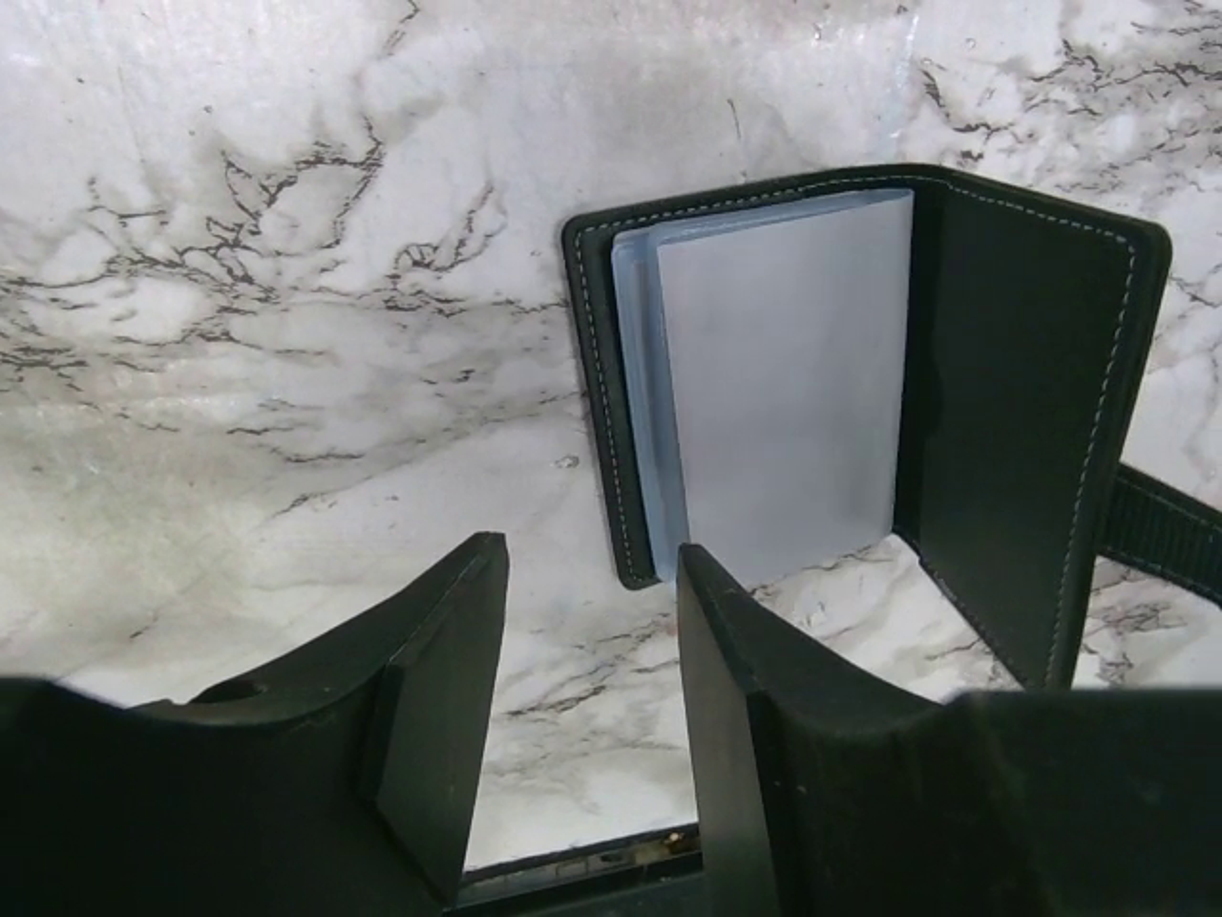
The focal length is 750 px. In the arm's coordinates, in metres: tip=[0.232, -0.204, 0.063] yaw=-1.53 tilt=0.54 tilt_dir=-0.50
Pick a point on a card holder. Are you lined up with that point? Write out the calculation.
Card holder: pixel (1033, 287)
Going straight down, the gripper lands at: (534, 464)
Error right in the image: about 0.083 m
Error up in the image: about 0.052 m
Image right, in the arm's axes = (cos(yaw), sin(yaw)) = (cos(-1.53), sin(-1.53)) = (0.041, -0.999)
Image up, in the arm's axes = (-sin(yaw), cos(yaw)) = (0.999, 0.041)
Move = error right * image right + error up * image up = 0.083 * (0.041, -0.999) + 0.052 * (0.999, 0.041) = (0.055, -0.081) m
New position = tip + move = (0.232, -0.204) + (0.055, -0.081) = (0.287, -0.285) m
Distance to move = sqrt(0.055^2 + (-0.081)^2) = 0.098 m
Lined up (within 0.02 m)? 0.098 >= 0.02, so no
